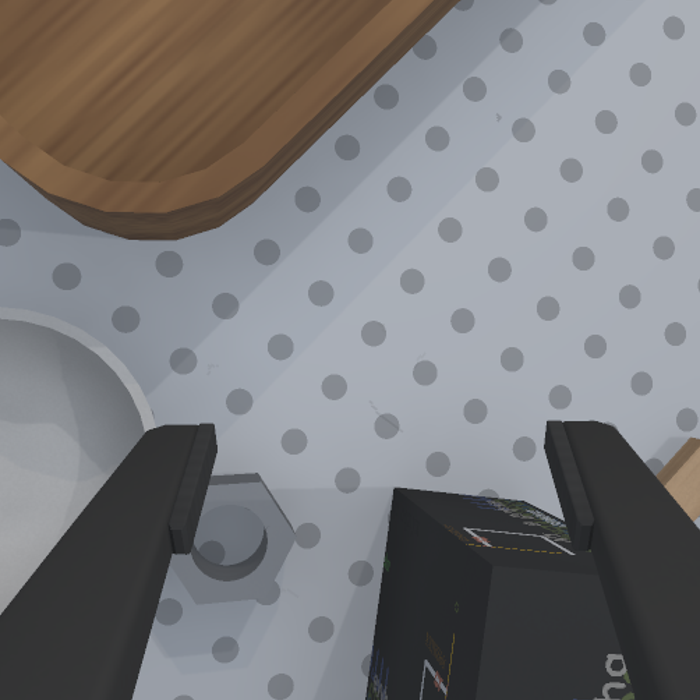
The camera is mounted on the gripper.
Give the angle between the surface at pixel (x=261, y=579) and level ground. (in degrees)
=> 0
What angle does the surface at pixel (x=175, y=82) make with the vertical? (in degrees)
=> 90
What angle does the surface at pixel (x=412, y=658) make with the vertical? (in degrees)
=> 0
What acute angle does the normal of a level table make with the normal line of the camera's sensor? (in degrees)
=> 9
